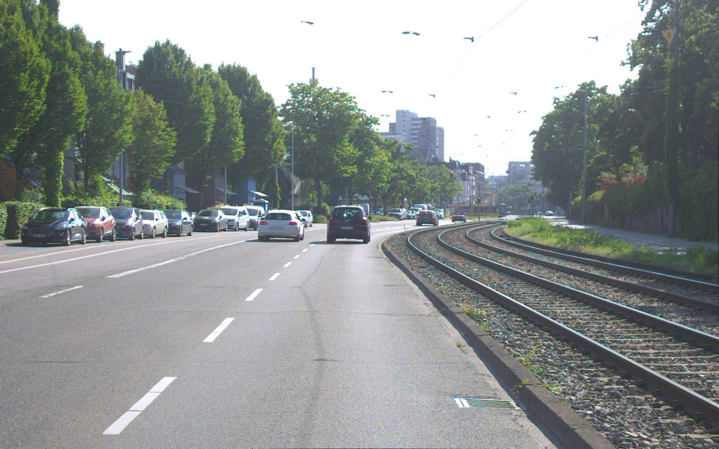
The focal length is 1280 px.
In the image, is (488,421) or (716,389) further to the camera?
(716,389)

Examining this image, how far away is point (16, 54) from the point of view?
51.4 meters

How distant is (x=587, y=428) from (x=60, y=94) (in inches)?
2068

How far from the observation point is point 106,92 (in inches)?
2773

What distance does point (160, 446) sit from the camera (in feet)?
27.1

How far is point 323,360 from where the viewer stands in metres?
13.0

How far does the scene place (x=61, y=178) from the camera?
204ft

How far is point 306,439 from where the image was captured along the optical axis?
28.2 feet

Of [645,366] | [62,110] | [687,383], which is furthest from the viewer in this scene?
[62,110]

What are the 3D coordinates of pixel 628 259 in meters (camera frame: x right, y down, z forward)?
(7.79, 1.13, 36.87)

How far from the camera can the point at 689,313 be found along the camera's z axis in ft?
64.7

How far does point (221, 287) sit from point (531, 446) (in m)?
16.1

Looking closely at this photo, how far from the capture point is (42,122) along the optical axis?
2128 inches

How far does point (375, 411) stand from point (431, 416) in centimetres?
48

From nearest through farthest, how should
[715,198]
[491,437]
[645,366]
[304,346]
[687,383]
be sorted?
[491,437] < [687,383] < [645,366] < [304,346] < [715,198]

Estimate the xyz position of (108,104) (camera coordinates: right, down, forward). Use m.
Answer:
(-13.49, -6.21, 69.58)

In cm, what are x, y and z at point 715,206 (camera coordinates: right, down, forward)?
(1460, -54, 5225)

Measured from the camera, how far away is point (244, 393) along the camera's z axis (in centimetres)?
1071

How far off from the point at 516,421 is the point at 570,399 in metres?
1.11

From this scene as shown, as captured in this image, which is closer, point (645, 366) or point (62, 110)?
point (645, 366)

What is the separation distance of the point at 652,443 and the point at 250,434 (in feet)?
8.85

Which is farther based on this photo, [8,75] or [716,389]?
[8,75]

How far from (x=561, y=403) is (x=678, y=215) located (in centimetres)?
5823
